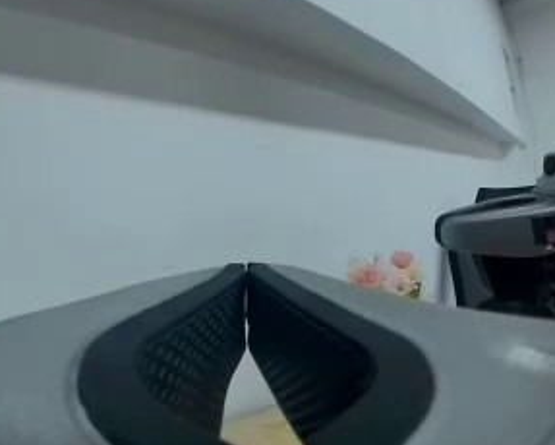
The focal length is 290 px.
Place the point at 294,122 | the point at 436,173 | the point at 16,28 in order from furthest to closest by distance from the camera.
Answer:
the point at 436,173
the point at 294,122
the point at 16,28

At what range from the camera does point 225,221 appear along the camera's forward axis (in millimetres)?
497

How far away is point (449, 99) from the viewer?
900mm

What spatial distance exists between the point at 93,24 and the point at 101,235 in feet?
0.994

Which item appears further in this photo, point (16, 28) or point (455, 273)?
point (455, 273)

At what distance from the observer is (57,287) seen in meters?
0.344

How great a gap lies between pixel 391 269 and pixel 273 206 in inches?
9.30

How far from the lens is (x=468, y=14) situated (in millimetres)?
1047

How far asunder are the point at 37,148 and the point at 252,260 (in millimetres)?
387

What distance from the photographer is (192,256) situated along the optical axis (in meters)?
0.466

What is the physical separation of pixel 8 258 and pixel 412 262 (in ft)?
2.029

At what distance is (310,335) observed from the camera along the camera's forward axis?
8.4 cm

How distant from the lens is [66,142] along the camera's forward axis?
1.044 ft

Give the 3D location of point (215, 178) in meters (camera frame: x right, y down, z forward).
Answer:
(-0.102, -0.069, 0.472)

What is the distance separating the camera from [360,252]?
0.766 meters

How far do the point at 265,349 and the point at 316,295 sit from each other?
0.033 metres

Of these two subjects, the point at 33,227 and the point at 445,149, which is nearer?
the point at 33,227

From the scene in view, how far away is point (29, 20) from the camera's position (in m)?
0.243

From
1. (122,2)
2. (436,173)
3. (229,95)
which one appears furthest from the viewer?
(436,173)

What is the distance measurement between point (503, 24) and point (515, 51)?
0.350 metres

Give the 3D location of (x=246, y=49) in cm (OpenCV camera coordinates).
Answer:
(-5.5, -31.6, 47.0)

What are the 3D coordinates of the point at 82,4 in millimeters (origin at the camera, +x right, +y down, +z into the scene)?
(-281, -288, 279)

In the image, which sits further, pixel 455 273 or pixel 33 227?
pixel 455 273
